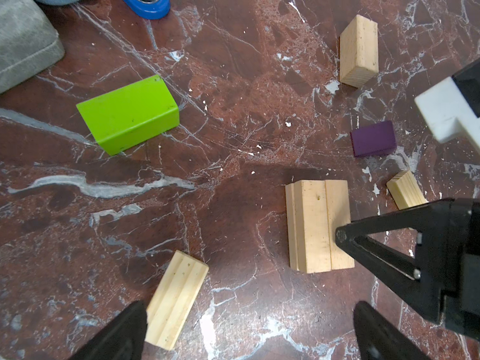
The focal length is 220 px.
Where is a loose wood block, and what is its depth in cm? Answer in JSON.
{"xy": [177, 300], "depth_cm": 16.3}
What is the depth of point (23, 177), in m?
0.157
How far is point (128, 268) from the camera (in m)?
0.169
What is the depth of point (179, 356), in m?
0.172
